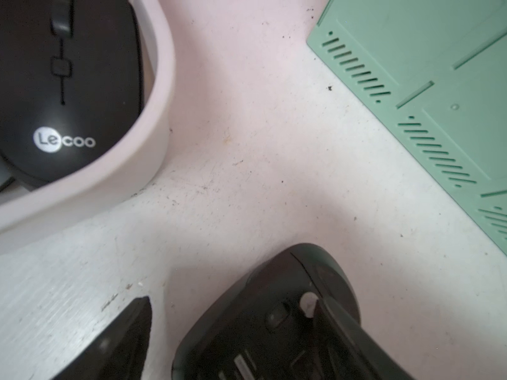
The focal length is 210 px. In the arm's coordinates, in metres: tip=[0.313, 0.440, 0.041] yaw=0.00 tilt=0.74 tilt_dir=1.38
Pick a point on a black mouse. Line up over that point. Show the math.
Black mouse: at (60, 54)
Where the gripper would land: (238, 311)
Error right in the picture ≈ -0.077 m
Error up in the picture ≈ 0.095 m
Picture right, in the arm's axes = (cos(yaw), sin(yaw)) = (cos(0.00), sin(0.00)) = (1.000, 0.000)
Picture up, in the arm's axes = (-sin(yaw), cos(yaw)) = (0.000, 1.000)
Move = error right × picture right + error up × picture up = -0.077 × (1.000, 0.000) + 0.095 × (0.000, 1.000) = (-0.077, 0.095) m
Goal = tip + move = (0.313, 0.440) + (-0.077, 0.095) = (0.236, 0.535) m
Distance to move = √((-0.077)² + 0.095²) = 0.122 m
Already lined up (within 0.02 m)? 0.122 ≥ 0.02, so no
